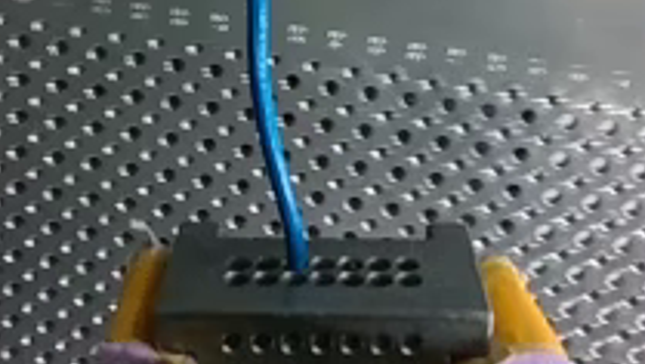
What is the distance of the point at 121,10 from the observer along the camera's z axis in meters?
0.46

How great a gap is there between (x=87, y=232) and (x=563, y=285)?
0.26 meters

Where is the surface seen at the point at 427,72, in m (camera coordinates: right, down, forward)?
(0.052, -0.055, 0.461)

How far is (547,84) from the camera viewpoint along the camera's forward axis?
45.9 cm

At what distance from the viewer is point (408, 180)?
480 mm

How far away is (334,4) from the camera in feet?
1.49

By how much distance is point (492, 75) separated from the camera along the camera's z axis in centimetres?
45.9

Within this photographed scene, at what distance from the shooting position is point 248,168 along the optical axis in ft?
1.59

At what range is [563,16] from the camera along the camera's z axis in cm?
44.7

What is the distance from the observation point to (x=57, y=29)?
1.533 ft

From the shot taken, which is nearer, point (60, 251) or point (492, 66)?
point (492, 66)

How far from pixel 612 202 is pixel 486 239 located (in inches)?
2.62

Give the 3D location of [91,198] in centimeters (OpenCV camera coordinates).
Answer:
(-12.5, 0.9, 49.9)

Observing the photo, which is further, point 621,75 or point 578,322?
point 578,322

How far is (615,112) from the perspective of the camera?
0.46 m

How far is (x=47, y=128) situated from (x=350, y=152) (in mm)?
159

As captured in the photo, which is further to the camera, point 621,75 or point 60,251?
point 60,251

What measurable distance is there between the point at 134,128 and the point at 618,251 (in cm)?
26.0

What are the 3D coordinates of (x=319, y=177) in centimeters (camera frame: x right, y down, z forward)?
(-0.2, -0.2, 48.3)

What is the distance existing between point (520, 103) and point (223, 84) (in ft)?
0.49

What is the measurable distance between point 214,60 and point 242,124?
0.119 feet
